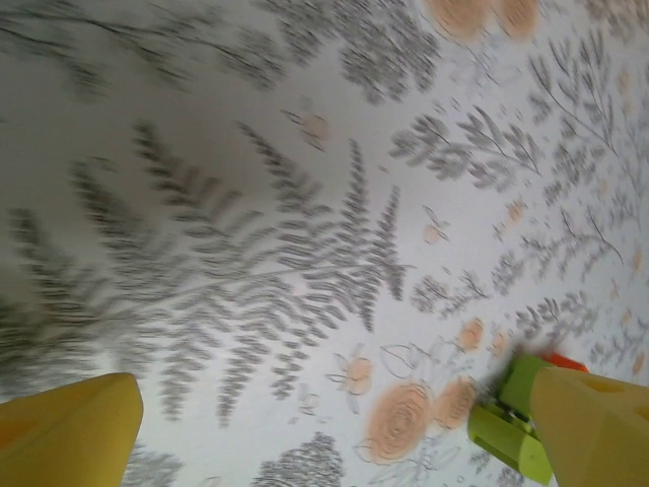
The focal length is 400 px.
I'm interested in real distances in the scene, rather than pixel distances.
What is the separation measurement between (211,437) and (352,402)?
0.060 metres

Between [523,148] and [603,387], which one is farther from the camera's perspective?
[523,148]

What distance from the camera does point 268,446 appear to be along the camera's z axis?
14.9 cm

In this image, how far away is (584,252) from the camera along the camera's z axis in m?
0.259

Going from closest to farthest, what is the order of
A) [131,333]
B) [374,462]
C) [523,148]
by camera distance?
1. [131,333]
2. [374,462]
3. [523,148]

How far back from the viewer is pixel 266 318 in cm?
14.0

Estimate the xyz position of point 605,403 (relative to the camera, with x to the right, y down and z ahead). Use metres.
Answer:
(0.051, 0.029, 0.071)

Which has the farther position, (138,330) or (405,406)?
(405,406)

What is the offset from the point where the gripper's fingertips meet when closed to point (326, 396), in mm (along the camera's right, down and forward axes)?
(-3, 27, 66)

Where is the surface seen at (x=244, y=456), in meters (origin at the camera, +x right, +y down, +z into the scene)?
(-0.031, 0.078, 0.144)

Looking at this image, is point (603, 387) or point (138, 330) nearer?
point (603, 387)

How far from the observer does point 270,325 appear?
5.55 inches

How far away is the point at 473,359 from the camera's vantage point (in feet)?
0.692

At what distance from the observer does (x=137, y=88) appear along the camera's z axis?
10.7 cm

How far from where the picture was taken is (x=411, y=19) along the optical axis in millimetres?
152

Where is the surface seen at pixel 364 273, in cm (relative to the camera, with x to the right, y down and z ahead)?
(1.5, 1.2, 16.0)

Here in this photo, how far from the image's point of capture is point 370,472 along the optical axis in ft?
0.597

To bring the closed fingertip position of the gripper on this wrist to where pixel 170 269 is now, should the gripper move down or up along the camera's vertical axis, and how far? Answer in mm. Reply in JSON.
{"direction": "up", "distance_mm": 27}

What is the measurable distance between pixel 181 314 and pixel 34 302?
38mm

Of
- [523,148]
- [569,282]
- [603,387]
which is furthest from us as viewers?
[569,282]

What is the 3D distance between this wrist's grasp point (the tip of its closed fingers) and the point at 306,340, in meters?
0.058

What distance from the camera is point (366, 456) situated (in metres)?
0.179

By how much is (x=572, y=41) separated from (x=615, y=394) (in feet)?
0.692

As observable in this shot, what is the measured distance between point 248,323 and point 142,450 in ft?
0.167

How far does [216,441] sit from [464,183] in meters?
0.150

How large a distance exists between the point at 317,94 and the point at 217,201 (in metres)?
0.051

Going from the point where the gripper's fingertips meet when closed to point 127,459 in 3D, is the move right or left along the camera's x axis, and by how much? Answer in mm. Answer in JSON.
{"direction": "left", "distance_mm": 48}
